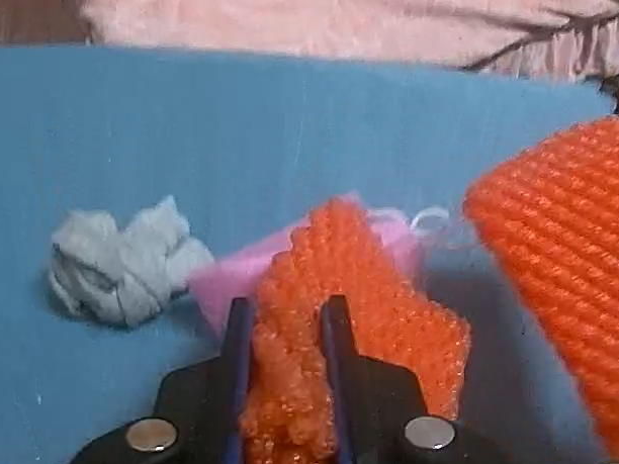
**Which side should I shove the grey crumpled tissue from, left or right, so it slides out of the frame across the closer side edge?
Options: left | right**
right

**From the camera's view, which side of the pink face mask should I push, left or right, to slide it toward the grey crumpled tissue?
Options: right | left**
right

